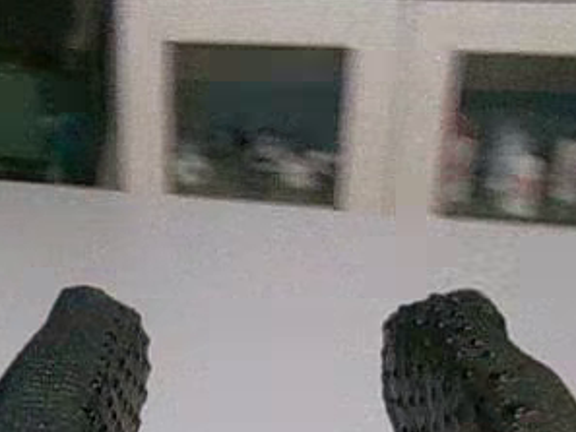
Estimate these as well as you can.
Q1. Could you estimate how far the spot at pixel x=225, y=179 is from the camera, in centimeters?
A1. 106.0 centimeters

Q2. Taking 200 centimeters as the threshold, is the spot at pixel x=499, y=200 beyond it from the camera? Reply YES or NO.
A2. NO

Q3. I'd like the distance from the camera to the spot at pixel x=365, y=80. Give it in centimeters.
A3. 97.9 centimeters

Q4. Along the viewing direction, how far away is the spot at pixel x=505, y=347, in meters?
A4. 0.086 meters

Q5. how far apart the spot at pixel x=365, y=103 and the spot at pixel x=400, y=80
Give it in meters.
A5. 0.049 meters

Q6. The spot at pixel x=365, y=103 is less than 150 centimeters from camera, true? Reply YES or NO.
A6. YES

